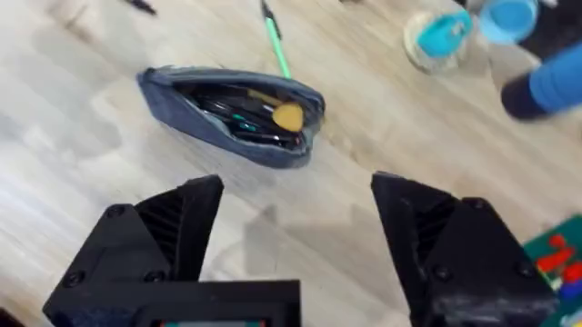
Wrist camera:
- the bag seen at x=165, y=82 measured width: 10 cm
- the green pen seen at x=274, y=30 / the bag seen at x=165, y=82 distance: 19 cm
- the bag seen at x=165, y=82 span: 23 cm
